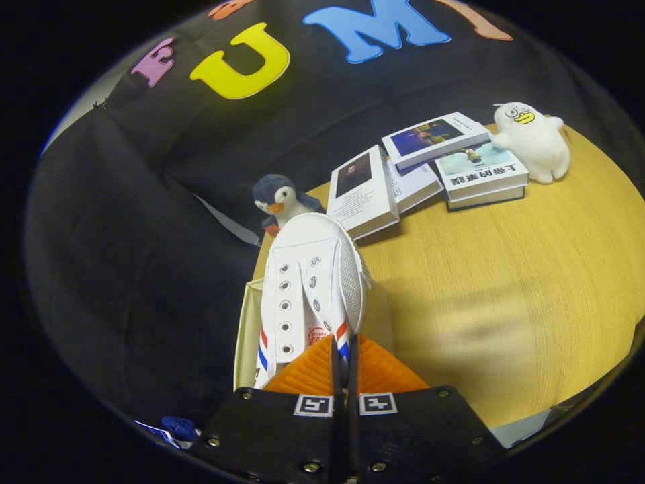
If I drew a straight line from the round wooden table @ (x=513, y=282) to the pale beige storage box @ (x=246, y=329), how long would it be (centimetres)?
43.6 cm or so.
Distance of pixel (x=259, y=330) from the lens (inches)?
The camera is 13.1 in from pixel (x=259, y=330).
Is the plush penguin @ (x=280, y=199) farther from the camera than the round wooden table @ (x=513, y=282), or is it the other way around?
The plush penguin is farther.
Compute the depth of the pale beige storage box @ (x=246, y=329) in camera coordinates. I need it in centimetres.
Maybe 31.7 cm.
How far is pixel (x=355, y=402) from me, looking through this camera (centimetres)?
Roughly 6.4 cm from the viewpoint.
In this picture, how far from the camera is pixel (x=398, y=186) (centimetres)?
Around 44.5 cm.
